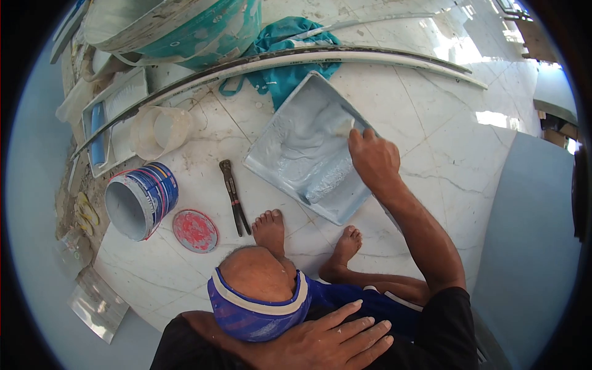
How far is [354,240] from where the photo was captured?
2.045 ft

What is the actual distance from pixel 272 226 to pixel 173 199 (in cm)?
32.4

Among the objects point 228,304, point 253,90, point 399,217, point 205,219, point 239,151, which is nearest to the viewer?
point 228,304

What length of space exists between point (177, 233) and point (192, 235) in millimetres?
62

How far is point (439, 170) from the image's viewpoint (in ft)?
1.90

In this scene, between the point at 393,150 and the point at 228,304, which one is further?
the point at 393,150

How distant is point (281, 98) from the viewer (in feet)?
1.46

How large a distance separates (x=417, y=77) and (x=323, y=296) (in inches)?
29.52

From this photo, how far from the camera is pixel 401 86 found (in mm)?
465

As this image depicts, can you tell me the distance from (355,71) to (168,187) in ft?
2.08

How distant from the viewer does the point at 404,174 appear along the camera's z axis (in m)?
0.57

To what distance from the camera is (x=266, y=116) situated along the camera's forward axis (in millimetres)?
477

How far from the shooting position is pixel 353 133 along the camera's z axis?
33.8cm

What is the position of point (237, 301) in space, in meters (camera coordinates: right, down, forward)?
(-0.063, 0.117, 0.174)

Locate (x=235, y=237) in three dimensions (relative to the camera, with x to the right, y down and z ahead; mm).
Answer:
(-203, 147, 600)

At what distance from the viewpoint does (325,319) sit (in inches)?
7.06

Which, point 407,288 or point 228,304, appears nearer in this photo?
point 228,304

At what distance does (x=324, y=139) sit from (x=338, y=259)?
15.22 inches

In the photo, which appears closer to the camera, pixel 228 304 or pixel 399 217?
pixel 228 304

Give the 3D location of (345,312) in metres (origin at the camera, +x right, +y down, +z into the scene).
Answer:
(0.058, 0.141, 0.187)

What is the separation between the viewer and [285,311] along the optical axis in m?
0.18

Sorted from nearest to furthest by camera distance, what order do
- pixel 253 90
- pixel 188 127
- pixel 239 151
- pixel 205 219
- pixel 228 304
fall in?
pixel 228 304, pixel 188 127, pixel 253 90, pixel 239 151, pixel 205 219

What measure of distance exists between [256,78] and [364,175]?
0.37 meters
